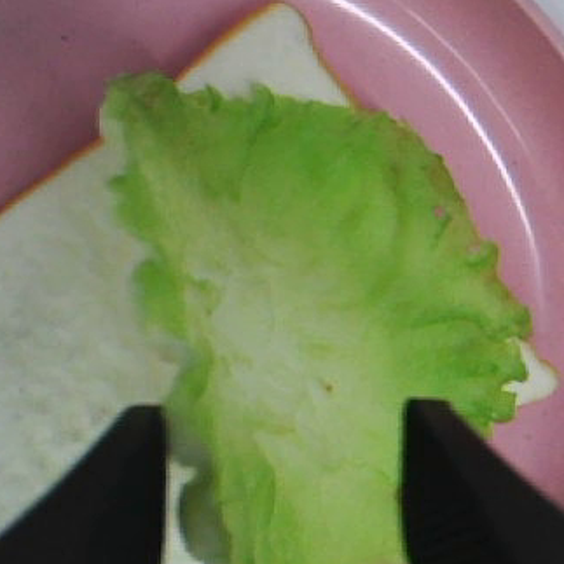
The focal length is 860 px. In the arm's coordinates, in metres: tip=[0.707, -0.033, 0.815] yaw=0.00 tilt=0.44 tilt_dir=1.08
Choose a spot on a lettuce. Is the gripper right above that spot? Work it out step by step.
Lettuce: at (316, 271)
Spot straight below the gripper: (232, 416)
Gap right in the image ≈ 0.021 m
Gap up in the image ≈ 0.026 m
Image right, in the arm's axes = (cos(yaw), sin(yaw)) = (cos(0.00), sin(0.00)) = (1.000, 0.000)
Image up, in the arm's axes = (-sin(yaw), cos(yaw)) = (0.000, 1.000)
Move = gap right × image right + gap up × image up = 0.021 × (1.000, 0.000) + 0.026 × (0.000, 1.000) = (0.021, 0.026) m
Goal = tip + move = (0.707, -0.033) + (0.021, 0.026) = (0.728, -0.007) m
Distance to move = √(0.021² + 0.026²) = 0.033 m
Lined up (within 0.02 m)? 0.033 ≥ 0.02, so no
